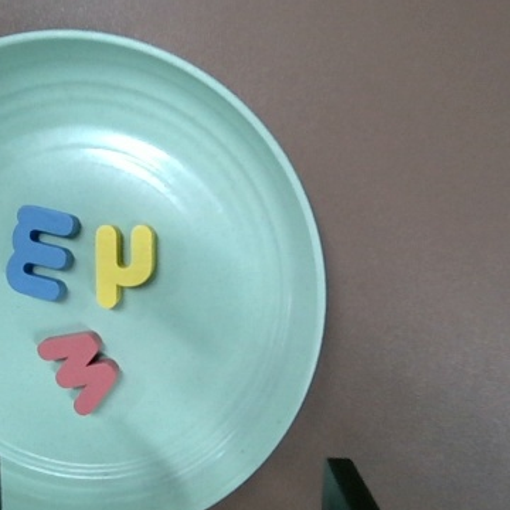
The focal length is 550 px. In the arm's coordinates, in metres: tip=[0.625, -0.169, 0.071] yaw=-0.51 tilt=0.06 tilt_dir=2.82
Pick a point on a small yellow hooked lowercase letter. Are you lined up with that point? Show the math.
Small yellow hooked lowercase letter: pixel (115, 276)
Spot straight below the gripper: (183, 405)
Offset right in the picture ≈ -0.026 m
Offset up in the picture ≈ 0.057 m
Picture right, in the arm's axes = (cos(yaw), sin(yaw)) = (cos(-0.51), sin(-0.51)) = (0.873, -0.488)
Picture up, in the arm's axes = (-sin(yaw), cos(yaw)) = (0.488, 0.873)
Move = offset right × picture right + offset up × picture up = -0.026 × (0.873, -0.488) + 0.057 × (0.488, 0.873) = (0.005, 0.062) m
Target = tip + move = (0.625, -0.169) + (0.005, 0.062) = (0.630, -0.107) m
Distance to move = √(0.005² + 0.062²) = 0.062 m
Lined up (within 0.02 m)? 0.062 ≥ 0.02, so no
